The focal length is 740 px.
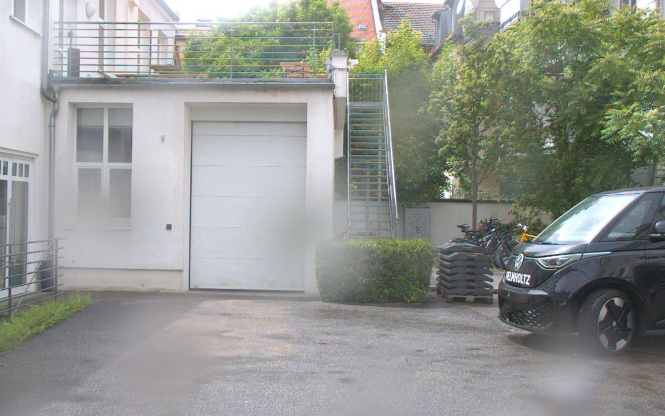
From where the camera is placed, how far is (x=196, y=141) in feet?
50.6

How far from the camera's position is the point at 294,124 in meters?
15.4

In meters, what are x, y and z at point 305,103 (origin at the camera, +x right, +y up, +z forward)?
(-0.55, 1.98, 14.80)

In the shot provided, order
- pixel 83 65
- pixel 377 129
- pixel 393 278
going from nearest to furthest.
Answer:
pixel 393 278, pixel 83 65, pixel 377 129

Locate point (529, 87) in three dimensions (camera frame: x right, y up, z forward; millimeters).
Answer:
(6015, 3508, 23041)

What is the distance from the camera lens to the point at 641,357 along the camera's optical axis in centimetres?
834

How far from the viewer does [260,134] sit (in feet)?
50.5

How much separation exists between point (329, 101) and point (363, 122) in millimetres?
10952

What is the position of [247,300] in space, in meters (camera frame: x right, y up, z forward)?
(-1.45, -1.49, 12.56)

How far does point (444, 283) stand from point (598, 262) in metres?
5.40

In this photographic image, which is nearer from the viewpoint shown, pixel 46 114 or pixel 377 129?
pixel 46 114

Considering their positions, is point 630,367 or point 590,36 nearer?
point 630,367

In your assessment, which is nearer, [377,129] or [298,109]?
[298,109]

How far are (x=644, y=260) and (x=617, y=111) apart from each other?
35.6ft

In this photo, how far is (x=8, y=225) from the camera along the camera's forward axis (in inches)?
522

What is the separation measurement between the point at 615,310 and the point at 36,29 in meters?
11.6

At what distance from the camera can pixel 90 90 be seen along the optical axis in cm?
1471

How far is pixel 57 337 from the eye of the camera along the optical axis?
8.38m

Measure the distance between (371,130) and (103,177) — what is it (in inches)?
306

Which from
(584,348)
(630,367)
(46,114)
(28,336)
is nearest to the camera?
(630,367)

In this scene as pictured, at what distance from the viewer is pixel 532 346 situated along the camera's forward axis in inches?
357

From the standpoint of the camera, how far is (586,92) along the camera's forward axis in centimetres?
2047

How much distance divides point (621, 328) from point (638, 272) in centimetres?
63
